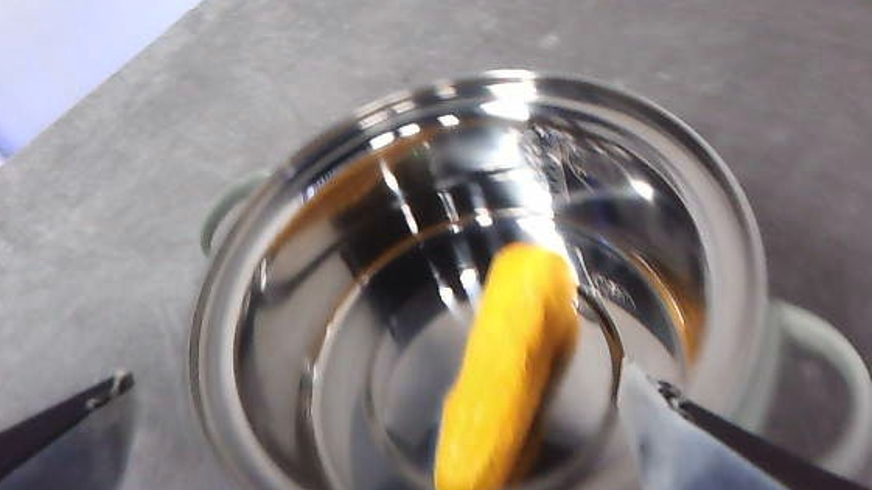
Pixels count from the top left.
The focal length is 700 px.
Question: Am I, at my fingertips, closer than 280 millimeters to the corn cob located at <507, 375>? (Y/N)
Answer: Y

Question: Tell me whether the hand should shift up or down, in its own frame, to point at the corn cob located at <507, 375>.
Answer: down

